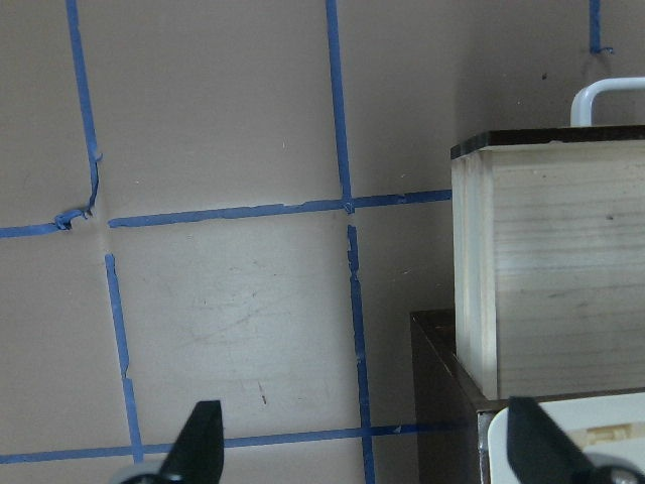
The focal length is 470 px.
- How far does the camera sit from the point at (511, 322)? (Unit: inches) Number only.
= 13.5
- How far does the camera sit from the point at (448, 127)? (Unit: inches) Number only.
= 17.6
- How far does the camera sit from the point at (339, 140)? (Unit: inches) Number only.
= 17.7
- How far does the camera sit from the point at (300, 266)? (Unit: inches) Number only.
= 18.3
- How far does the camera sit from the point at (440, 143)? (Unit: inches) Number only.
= 17.7
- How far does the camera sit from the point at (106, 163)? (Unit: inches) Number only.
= 17.8
